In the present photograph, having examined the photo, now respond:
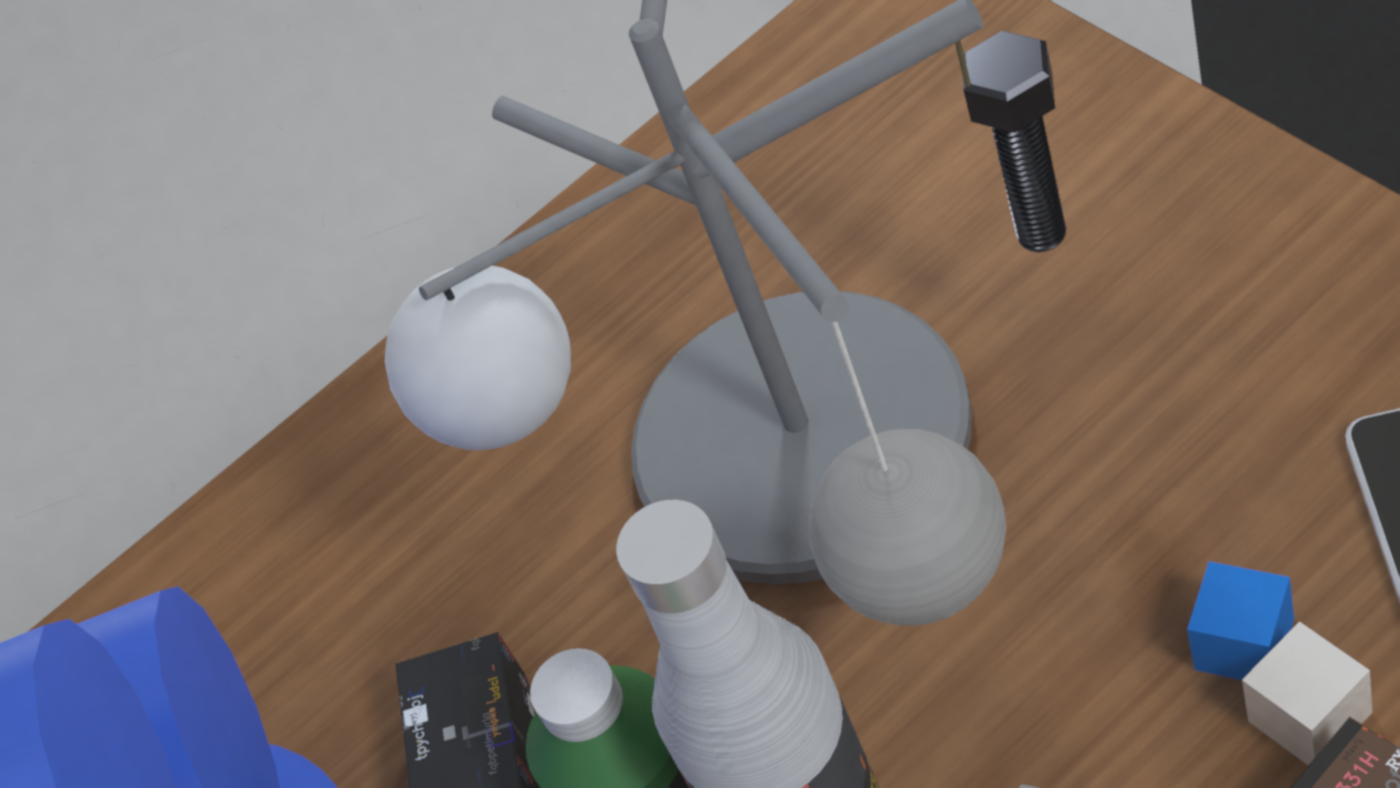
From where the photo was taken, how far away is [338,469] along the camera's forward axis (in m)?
1.047

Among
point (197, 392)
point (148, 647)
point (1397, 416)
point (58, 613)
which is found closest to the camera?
point (148, 647)

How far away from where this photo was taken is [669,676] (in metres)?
0.731

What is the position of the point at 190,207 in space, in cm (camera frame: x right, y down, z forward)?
(-46.9, -17.2, 210.8)

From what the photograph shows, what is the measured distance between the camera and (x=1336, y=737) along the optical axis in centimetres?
80.1

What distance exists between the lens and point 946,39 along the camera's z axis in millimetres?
804

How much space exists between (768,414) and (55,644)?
38.1cm

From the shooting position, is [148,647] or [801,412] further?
[801,412]

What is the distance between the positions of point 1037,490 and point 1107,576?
5.2 centimetres

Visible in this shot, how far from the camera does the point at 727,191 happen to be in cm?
75.6

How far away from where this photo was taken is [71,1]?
2340mm

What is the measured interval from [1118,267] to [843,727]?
12.36 inches

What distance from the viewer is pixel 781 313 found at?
1016mm

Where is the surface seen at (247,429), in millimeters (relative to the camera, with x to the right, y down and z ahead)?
(-380, 30, 1925)

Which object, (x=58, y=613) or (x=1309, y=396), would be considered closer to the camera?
(x=1309, y=396)

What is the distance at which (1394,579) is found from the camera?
2.851ft

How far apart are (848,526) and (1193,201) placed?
1.096 feet

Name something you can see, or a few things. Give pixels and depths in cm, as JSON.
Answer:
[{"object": "bolt", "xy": [1018, 130], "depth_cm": 83.6}]
